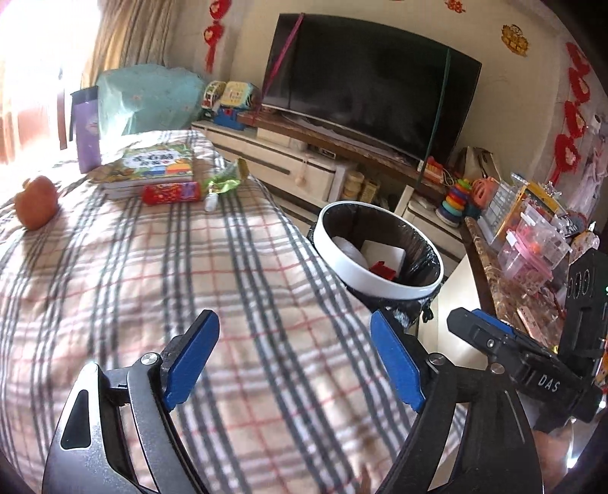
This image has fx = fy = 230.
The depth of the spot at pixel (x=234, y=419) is 14 cm.
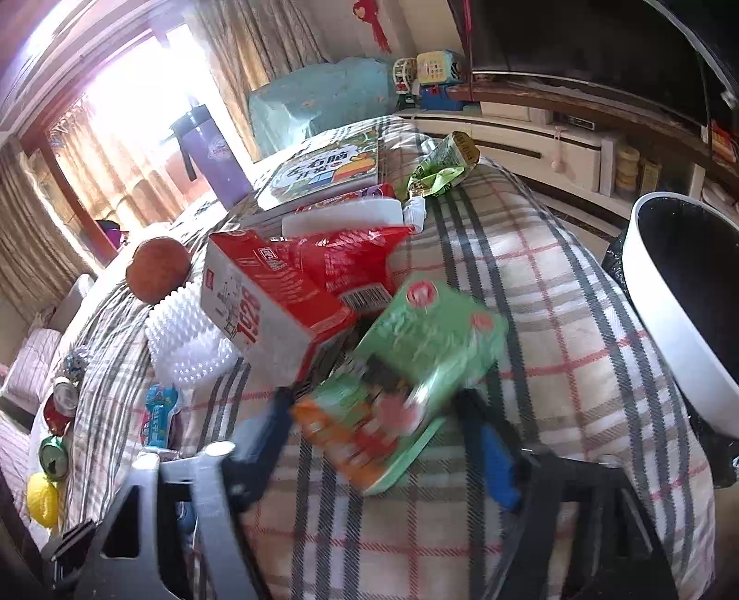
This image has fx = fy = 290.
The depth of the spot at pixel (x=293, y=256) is 14 cm.
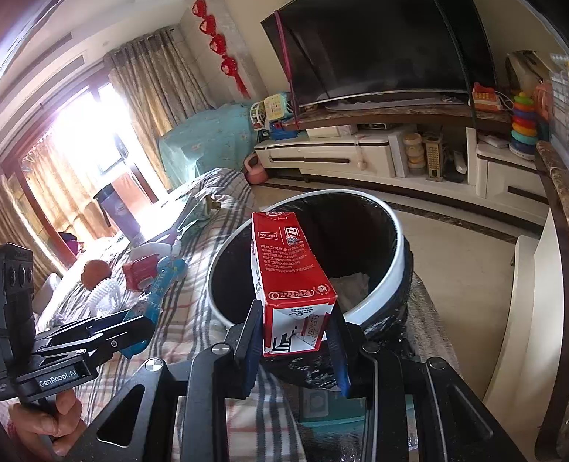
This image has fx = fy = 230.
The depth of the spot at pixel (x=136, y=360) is 21 cm.
